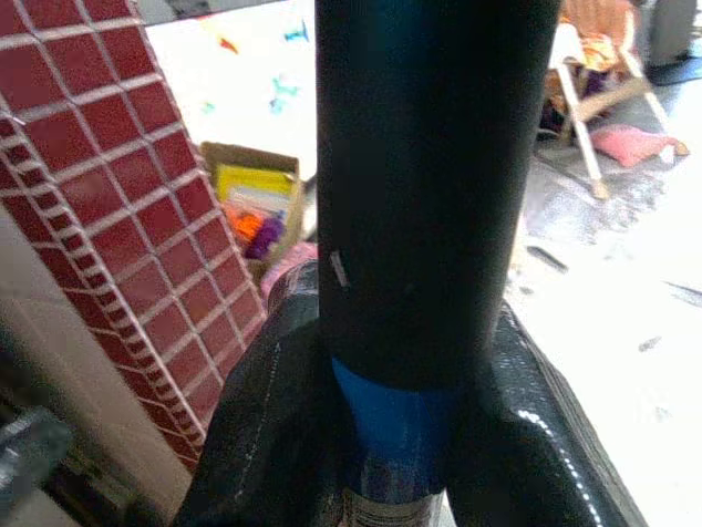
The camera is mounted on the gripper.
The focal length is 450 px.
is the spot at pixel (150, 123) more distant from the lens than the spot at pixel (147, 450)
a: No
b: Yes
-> a: No
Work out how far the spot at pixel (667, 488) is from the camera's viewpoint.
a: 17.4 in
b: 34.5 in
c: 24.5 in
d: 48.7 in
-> b: 34.5 in
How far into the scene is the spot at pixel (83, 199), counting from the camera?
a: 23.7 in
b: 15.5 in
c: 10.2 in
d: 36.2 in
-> b: 15.5 in
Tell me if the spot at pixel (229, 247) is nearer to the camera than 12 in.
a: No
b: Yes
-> a: No
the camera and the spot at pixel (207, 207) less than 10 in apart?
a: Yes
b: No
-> b: No
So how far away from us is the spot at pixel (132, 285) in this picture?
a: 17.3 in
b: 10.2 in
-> a: 17.3 in
